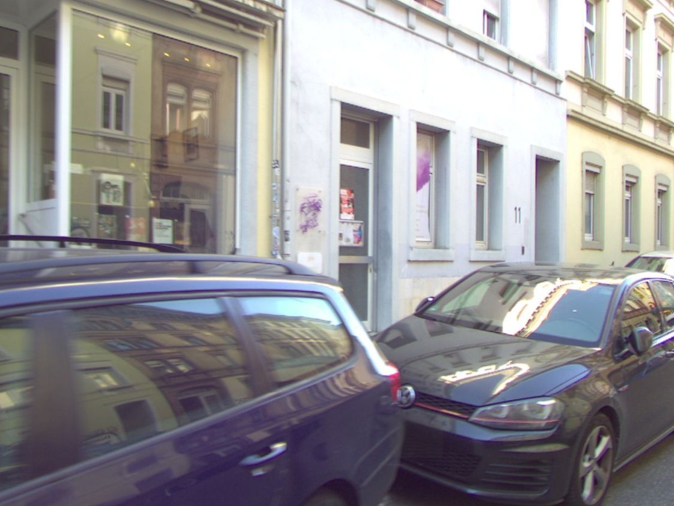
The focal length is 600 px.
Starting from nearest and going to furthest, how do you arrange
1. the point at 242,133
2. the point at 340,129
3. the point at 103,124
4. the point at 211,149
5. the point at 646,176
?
1. the point at 242,133
2. the point at 211,149
3. the point at 340,129
4. the point at 103,124
5. the point at 646,176

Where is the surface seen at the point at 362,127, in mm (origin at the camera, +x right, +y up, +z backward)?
(352, 1779, -9004)

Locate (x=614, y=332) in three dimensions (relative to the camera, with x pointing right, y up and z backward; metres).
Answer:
(1.88, -0.53, -4.47)

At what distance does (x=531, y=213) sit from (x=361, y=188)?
472cm

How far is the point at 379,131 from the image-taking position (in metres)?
9.12

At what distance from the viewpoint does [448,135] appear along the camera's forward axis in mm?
10206

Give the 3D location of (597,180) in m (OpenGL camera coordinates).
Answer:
(6.11, 1.67, -15.40)

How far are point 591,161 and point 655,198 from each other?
450cm

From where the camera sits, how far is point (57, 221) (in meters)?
5.28

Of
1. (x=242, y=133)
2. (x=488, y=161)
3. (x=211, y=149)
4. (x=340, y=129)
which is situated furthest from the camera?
(x=488, y=161)

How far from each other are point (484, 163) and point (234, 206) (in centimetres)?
630

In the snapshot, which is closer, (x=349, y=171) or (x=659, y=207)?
(x=349, y=171)

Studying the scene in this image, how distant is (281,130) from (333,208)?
1275mm

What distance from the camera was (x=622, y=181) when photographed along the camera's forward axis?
641 inches

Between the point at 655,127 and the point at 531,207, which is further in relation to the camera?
the point at 655,127

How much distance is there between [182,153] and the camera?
8.32 meters

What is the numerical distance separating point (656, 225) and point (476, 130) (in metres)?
10.1

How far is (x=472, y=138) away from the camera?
1067cm

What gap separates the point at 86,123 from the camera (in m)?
10.4

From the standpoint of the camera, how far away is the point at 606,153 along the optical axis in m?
15.4

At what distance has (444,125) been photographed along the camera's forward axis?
1008cm

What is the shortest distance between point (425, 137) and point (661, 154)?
11481 mm

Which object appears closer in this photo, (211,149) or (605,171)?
(211,149)
